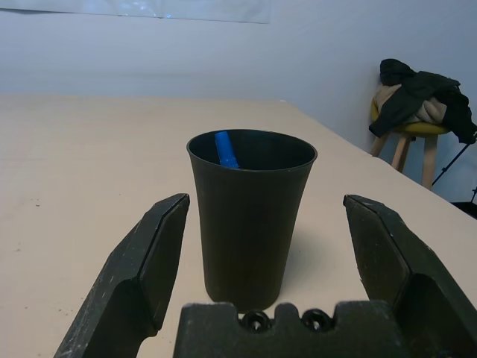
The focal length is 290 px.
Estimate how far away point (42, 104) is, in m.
0.838
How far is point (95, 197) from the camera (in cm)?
35.5
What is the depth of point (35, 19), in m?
1.250
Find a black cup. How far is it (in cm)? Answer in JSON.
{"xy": [249, 204], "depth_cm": 16.1}
